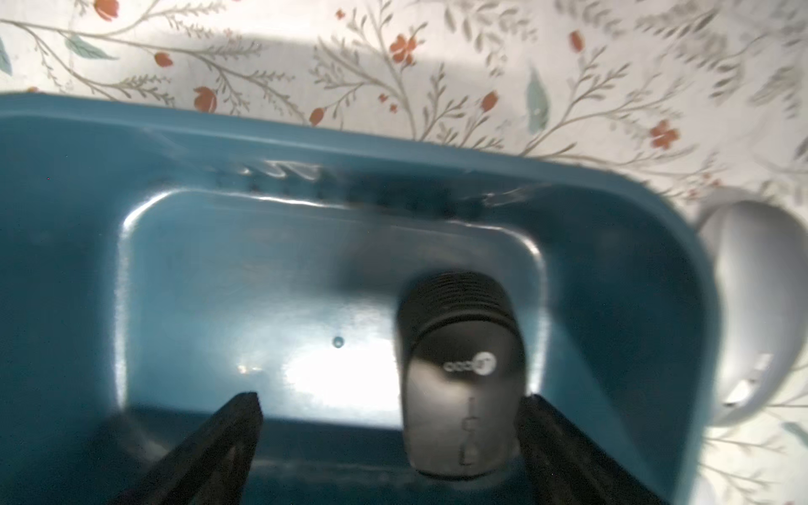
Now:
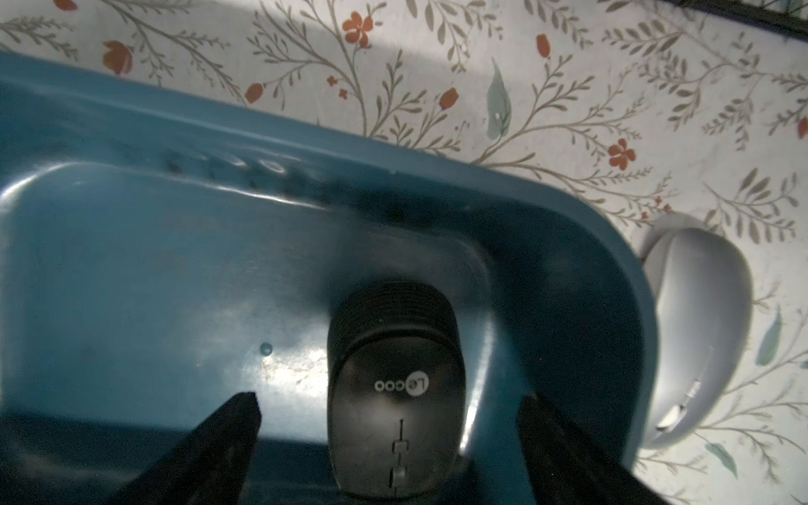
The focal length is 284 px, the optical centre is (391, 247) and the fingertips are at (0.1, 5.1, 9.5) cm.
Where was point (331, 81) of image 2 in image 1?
[382, 98]
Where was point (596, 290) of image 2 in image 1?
[649, 260]
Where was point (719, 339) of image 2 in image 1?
[787, 309]
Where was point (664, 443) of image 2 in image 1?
[735, 421]
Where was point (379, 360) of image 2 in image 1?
[447, 344]
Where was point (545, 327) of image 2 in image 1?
[600, 304]
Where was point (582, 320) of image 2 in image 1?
[638, 291]
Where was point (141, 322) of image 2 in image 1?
[231, 324]
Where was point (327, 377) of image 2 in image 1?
[397, 364]
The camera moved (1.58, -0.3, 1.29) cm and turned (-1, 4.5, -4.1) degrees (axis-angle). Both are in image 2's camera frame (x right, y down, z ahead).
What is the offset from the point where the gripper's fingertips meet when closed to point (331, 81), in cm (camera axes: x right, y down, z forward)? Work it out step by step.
Same point in image 1: (382, 98)
Lens distortion: small
Corrected for the turn = (382, 98) rotated by (1, -4.5, 4.1) degrees = (370, 90)
Parallax in x = 370 − 331 = 39 px
Pixels from centre = 370 − 391 = -21 px
Depth = (focal length × move right − pixels from centre × move ahead) / parallax = (284 × 1.58 − (-21) × 1.29) / 39 = (448.72 − (-27.09)) / 39 = 475.81 / 39 = 12.2 cm
Right of the camera ≈ -2.6 cm
Down from the camera ≈ -6.7 cm
From the fingertips = (right, down, depth) − fingertips = (-2.6, -6.7, 12.2) − (0.1, 5.1, 9.5) = (-2.7, -11.8, 2.7) cm
Between the fingers? no
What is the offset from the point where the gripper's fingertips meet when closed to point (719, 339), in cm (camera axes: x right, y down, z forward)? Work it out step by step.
Same point in image 1: (787, 309)
Lens distortion: small, but non-square pixels can throw off triangulation
Depth by eye ≈ 13.3 cm
Right of the camera ≈ 15.4 cm
Down from the camera ≈ 4.0 cm
From the fingertips = (right, down, depth) − fingertips = (15.4, 4.0, 13.3) − (0.1, 5.1, 9.5) = (15.3, -1.1, 3.8) cm
Between the fingers? no
